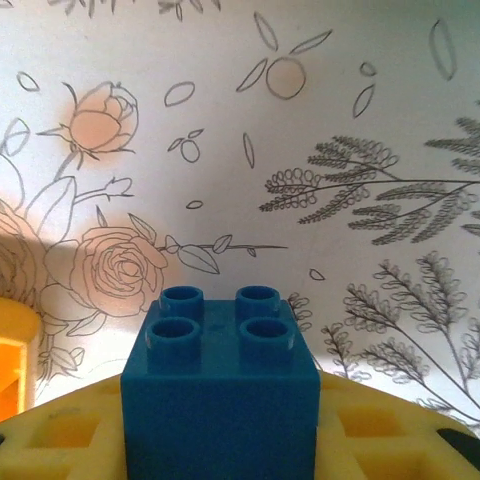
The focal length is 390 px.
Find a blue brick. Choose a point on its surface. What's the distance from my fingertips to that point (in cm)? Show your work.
Where the fingertips would meet: at (218, 388), depth ≈ 9.3 cm
Blue brick: at (221, 379), depth ≈ 6.6 cm
Forward = object depth - fingertip depth = 6.6 - 9.3 = -2.7 cm
Right of the fingertips ≈ 0.0 cm
Down from the fingertips ≈ -1.2 cm
Straight-line distance = √(forward² + right² + down²) = √((-2.7)² + 0.0² + (-1.2)²) = 3.0 cm
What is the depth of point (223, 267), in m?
0.103
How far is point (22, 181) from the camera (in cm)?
10.5
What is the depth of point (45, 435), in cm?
6.5
